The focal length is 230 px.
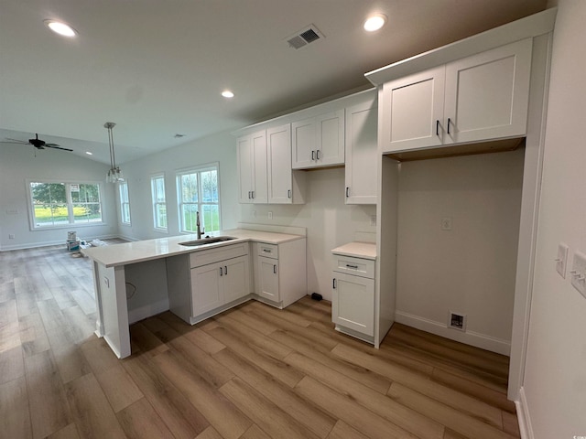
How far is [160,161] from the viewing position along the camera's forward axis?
6105 mm

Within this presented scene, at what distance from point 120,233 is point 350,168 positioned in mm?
9518

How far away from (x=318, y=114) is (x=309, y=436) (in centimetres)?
282

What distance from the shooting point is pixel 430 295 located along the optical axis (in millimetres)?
2406

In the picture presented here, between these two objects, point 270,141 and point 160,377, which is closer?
point 160,377

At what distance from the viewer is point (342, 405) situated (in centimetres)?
162

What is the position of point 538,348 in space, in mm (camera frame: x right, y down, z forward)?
(1363, 718, 1300)

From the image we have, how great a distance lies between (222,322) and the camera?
2.71 metres

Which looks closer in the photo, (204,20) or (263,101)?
(204,20)

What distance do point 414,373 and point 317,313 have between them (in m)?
1.21

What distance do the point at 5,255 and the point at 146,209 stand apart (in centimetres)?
352

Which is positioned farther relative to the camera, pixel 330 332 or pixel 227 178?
pixel 227 178

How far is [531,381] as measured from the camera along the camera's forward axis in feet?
4.56

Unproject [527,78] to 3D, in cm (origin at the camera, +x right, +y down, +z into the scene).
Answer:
(147, -88, 147)

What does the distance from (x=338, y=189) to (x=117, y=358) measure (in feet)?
9.34

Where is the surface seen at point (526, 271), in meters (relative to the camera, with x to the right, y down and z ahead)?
(1.51, 0.34, 1.52)

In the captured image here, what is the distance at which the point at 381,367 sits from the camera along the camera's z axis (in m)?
1.96

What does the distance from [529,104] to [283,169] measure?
2.26 m

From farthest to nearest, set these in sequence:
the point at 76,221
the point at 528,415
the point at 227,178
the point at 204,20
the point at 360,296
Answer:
the point at 76,221
the point at 227,178
the point at 360,296
the point at 204,20
the point at 528,415

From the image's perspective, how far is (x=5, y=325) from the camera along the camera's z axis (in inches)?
106

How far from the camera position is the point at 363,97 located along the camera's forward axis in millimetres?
2336

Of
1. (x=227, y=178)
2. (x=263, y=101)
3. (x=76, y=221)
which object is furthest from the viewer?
(x=76, y=221)

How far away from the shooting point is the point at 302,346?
2264 mm
